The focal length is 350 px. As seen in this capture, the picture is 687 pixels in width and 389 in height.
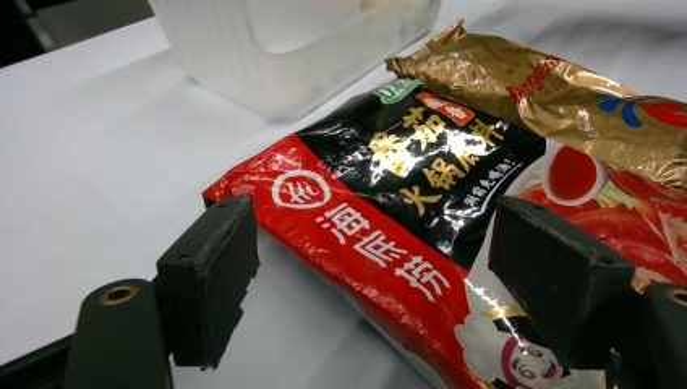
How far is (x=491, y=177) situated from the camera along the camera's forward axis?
0.17m

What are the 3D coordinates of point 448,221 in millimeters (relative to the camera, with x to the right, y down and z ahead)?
(46, 12, 156)

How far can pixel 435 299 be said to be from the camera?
0.12m

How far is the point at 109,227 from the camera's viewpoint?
0.596 ft

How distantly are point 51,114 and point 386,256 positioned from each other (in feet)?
0.89

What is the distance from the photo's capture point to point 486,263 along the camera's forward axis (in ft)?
0.45

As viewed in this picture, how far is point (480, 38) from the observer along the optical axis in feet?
0.82

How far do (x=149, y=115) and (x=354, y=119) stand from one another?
15.8 centimetres

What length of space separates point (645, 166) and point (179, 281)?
0.22 m

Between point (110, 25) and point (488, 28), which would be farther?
point (110, 25)

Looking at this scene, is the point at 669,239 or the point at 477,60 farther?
the point at 477,60

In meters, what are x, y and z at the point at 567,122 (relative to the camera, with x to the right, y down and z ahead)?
(0.129, -0.042, 0.200)

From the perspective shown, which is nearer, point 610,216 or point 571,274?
point 571,274

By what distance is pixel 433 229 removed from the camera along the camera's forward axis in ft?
0.50

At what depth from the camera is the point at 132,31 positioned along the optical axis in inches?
13.93

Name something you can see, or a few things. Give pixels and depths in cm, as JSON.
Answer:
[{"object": "red-and-black sauce packet", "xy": [397, 195], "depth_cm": 16.6}]

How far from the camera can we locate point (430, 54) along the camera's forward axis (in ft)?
0.83

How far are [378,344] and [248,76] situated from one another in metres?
0.17
